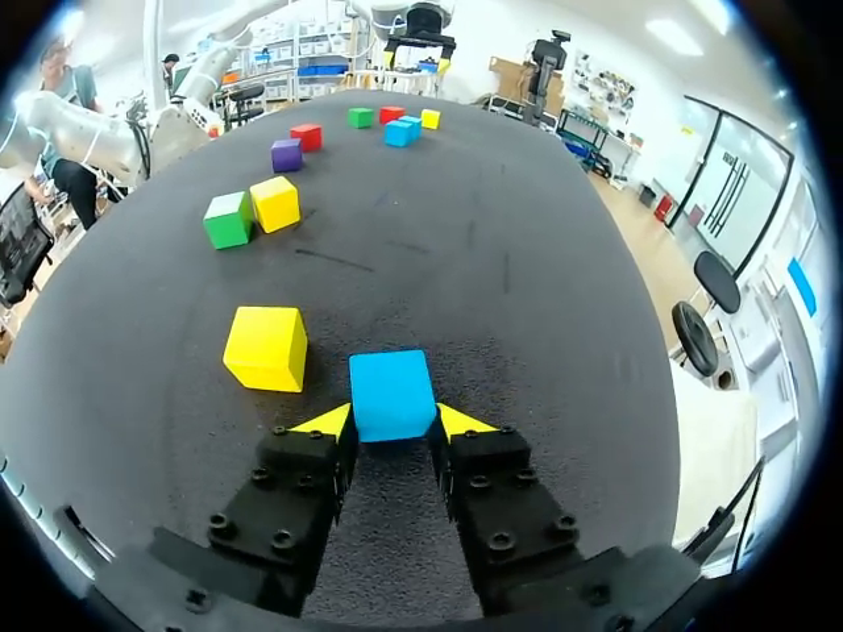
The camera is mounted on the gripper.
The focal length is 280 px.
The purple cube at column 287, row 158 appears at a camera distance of 24.6 cm.
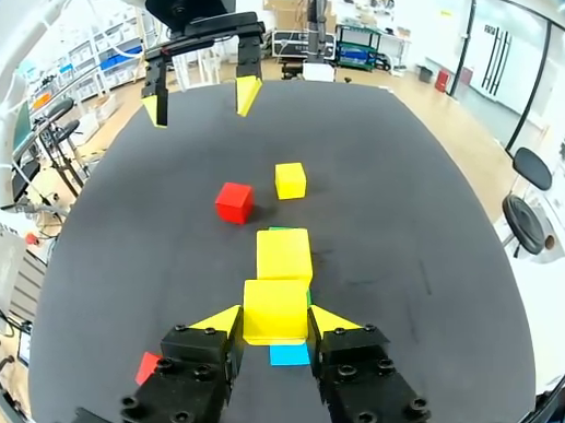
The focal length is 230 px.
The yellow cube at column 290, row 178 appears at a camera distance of 25.1 cm.
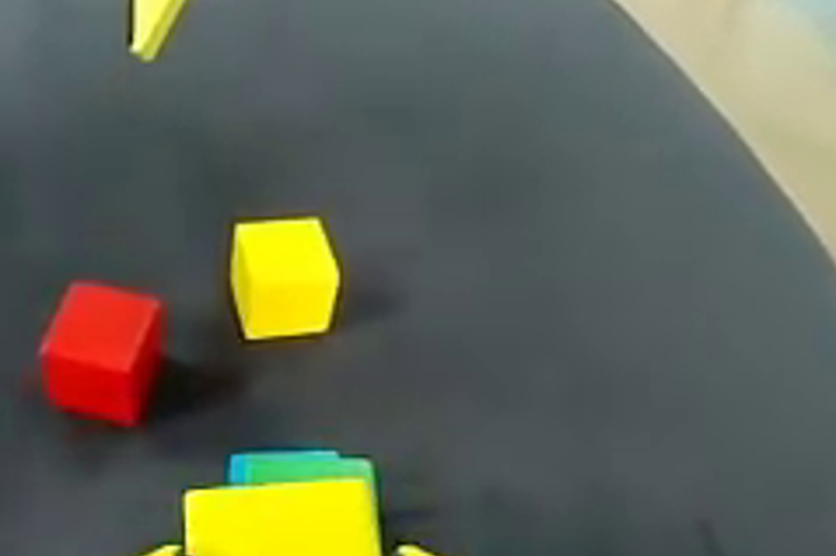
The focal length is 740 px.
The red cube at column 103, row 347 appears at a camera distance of 21.3 cm.
